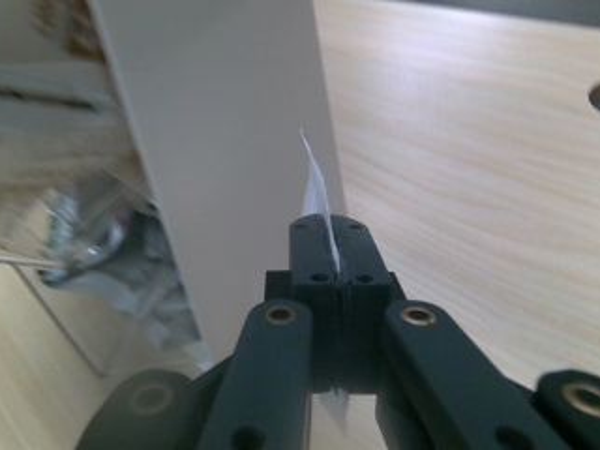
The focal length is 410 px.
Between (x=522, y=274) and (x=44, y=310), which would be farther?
(x=44, y=310)

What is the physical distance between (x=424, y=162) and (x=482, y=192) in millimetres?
48

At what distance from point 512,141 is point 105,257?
0.28m

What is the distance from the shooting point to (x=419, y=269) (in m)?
0.25

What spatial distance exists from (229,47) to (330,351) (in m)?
0.11

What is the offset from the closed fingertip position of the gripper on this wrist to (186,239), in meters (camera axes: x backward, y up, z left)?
(-0.046, 0.001, 0.050)

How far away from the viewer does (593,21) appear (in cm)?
143.6

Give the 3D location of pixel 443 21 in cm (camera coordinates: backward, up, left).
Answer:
(-41.4, 20.7, -14.5)

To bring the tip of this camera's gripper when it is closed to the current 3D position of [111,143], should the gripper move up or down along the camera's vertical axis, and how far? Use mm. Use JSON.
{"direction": "up", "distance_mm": 32}

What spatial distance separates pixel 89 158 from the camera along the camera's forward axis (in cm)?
12.3

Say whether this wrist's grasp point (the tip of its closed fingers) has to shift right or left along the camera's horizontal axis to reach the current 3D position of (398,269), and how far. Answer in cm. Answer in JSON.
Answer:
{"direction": "right", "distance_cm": 5.5}

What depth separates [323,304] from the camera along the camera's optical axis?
8.1cm

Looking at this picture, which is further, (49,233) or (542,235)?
(542,235)

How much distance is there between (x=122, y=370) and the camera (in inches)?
9.84

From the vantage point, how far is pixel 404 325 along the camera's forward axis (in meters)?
0.07

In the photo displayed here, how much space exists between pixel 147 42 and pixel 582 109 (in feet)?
1.04

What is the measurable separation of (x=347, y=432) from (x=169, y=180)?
152mm

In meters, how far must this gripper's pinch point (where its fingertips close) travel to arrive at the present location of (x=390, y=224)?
0.17

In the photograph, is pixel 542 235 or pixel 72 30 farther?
pixel 542 235

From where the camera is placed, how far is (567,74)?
33.2 centimetres

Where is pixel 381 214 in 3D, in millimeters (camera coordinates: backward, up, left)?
(-284, 7, -56)

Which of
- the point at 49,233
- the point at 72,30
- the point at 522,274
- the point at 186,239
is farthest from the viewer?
the point at 522,274

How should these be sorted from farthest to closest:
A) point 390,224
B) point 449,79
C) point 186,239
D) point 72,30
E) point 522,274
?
point 449,79 → point 390,224 → point 522,274 → point 186,239 → point 72,30

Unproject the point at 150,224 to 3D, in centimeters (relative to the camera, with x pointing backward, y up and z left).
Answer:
(-21.8, 0.1, 8.0)

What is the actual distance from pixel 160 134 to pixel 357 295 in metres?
0.09

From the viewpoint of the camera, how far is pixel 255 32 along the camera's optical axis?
5.67 inches

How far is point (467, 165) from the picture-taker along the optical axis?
0.29 meters
